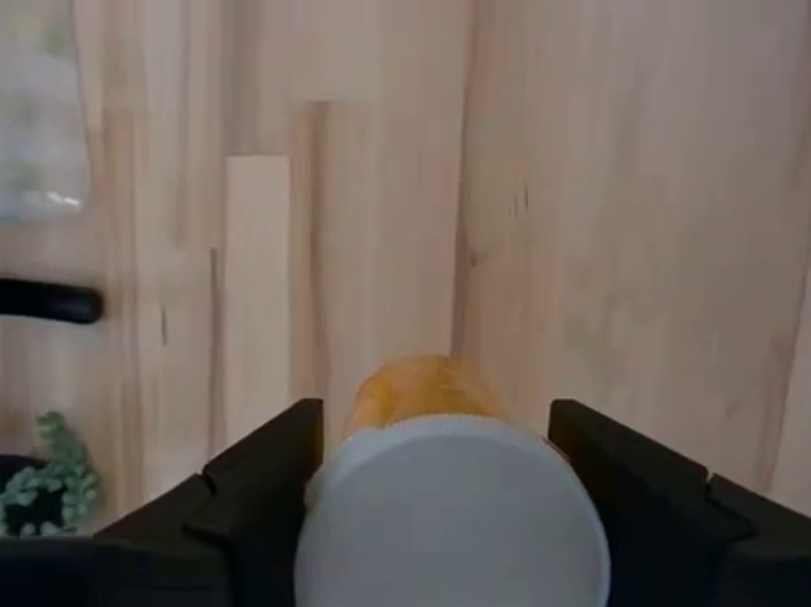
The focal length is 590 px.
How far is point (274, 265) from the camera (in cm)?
31.9
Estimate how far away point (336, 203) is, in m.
0.298
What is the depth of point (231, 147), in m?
0.320
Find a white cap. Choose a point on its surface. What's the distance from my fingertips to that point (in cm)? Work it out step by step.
Where the fingertips would meet: at (441, 434), depth ≈ 11.0 cm
White cap: at (452, 560), depth ≈ 8.2 cm
Forward = object depth - fingertip depth = 8.2 - 11.0 = -2.8 cm
Right of the fingertips ≈ -0.1 cm
Down from the fingertips ≈ 1.3 cm
Total distance = sqrt(forward^2 + right^2 + down^2) = sqrt((-2.8)^2 + (-0.1)^2 + 1.3^2) = 3.1 cm
